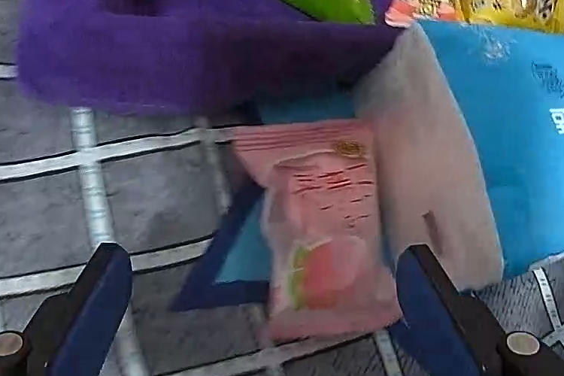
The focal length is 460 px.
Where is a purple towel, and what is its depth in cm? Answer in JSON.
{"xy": [131, 21], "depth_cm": 13.5}
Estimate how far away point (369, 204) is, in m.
0.150
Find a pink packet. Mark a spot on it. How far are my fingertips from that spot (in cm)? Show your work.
Where the fingertips would meet: at (262, 252), depth ≈ 13.1 cm
Pink packet: at (332, 283), depth ≈ 13.4 cm
Ahead = object depth − fingertip depth = 13.4 − 13.1 = 0.3 cm
Right of the fingertips ≈ 2.1 cm
Down from the fingertips ≈ 1.1 cm
Total distance = √(ahead² + right² + down²) = √(0.3² + 2.1² + 1.1²) = 2.4 cm
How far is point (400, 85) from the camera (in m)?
0.154
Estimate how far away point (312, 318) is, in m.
0.129
